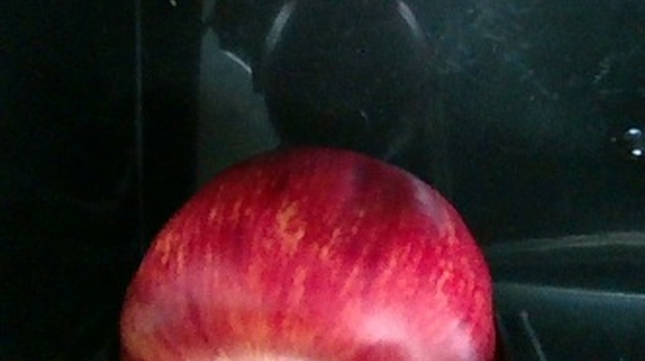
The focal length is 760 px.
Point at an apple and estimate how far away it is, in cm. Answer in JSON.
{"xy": [305, 327], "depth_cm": 11.6}
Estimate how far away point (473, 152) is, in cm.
23.0
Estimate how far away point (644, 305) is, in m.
0.247
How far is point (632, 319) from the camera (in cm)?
24.9
